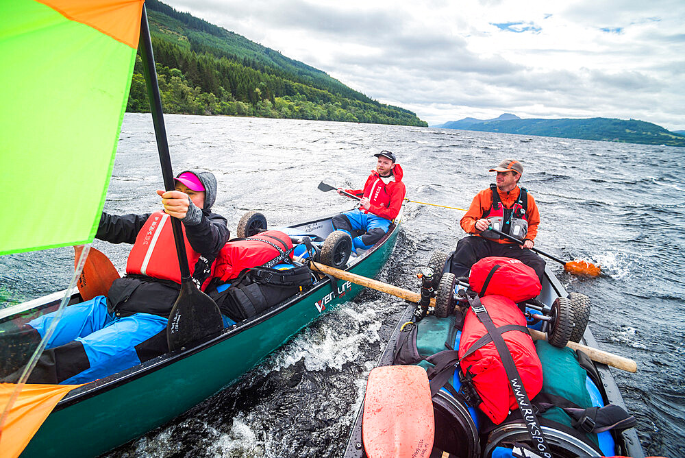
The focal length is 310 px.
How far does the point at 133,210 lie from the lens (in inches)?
353

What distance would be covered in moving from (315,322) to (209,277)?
199cm

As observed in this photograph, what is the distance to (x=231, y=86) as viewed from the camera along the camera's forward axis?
64188 millimetres

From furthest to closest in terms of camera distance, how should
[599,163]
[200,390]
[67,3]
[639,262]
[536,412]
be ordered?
1. [599,163]
2. [639,262]
3. [200,390]
4. [536,412]
5. [67,3]

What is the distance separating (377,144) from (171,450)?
32.2 metres

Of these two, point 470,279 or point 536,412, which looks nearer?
point 536,412

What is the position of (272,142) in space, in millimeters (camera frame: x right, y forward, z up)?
(-6134, 27562, 7585)

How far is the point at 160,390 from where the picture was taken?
110 inches

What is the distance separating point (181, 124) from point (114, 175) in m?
26.3

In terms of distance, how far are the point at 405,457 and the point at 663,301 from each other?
771 cm

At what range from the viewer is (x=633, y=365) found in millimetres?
2777

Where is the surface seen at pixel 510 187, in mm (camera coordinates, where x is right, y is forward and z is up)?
(2433, 4520, 600)

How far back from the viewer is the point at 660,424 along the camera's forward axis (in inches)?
145

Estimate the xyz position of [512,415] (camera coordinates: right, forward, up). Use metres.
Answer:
(1.16, 2.14, -1.28)

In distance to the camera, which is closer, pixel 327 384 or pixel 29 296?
pixel 29 296

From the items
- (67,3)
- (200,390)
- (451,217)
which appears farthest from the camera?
(451,217)

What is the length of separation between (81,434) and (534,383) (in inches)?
133

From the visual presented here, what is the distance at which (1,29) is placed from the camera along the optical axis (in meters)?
1.04

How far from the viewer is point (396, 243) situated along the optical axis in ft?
26.3

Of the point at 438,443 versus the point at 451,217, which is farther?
the point at 451,217

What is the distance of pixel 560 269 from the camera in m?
7.43

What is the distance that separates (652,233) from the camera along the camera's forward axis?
1041 centimetres

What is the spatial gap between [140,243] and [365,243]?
399 centimetres
